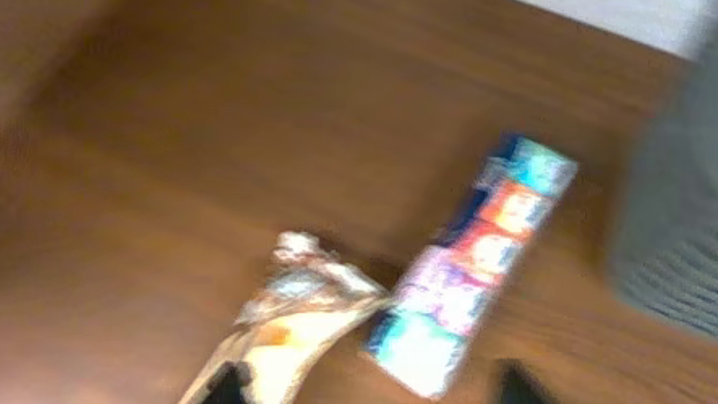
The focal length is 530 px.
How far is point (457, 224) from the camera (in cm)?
48.9
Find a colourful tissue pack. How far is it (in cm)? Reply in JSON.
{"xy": [448, 289], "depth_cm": 46.0}
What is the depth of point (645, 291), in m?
0.448
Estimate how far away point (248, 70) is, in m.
0.630
